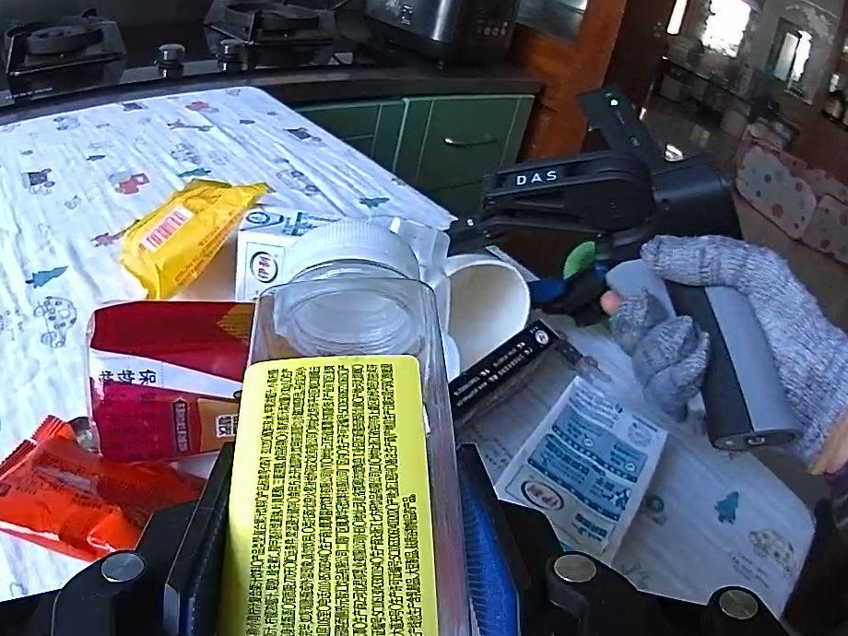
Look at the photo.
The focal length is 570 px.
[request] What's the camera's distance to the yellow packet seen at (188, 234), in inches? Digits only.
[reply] 12.6
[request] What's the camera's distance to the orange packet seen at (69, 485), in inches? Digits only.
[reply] 7.7
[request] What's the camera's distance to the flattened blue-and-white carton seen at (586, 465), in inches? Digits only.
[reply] 9.7
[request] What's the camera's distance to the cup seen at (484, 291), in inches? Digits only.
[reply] 12.5
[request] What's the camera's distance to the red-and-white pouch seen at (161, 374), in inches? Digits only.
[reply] 8.7
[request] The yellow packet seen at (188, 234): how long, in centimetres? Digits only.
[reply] 9.4
